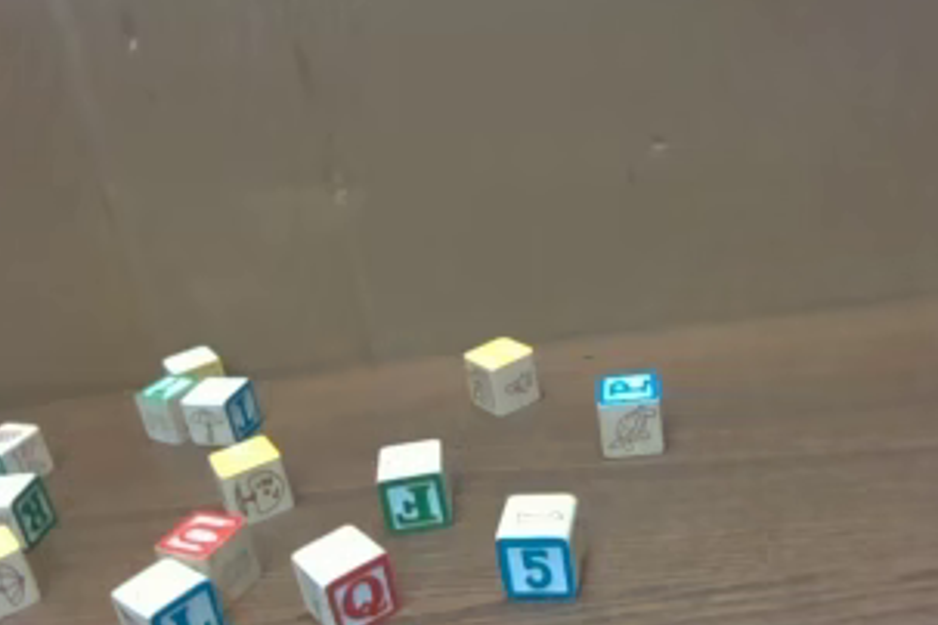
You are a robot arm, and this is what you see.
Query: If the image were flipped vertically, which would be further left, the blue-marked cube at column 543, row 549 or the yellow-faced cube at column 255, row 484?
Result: The yellow-faced cube
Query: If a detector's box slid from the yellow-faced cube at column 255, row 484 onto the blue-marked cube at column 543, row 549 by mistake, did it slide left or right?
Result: Right
